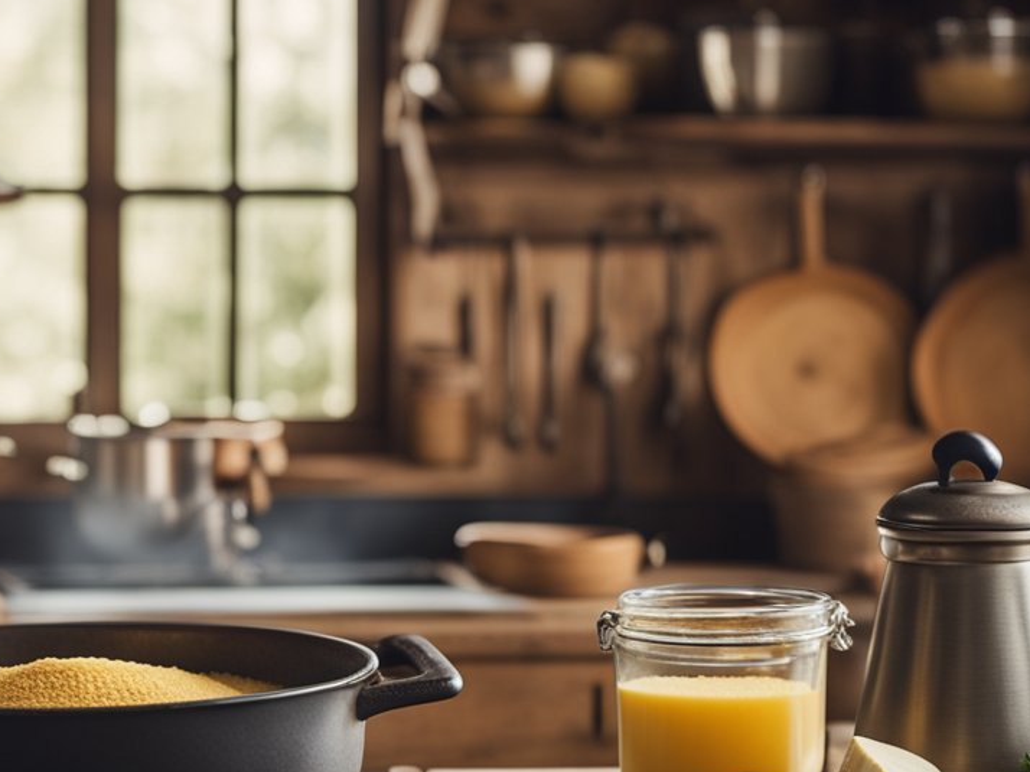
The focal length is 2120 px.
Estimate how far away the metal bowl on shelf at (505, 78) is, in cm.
382.6
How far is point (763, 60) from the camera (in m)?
3.812
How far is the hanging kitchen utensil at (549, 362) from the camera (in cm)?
405.9
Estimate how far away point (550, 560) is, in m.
3.455
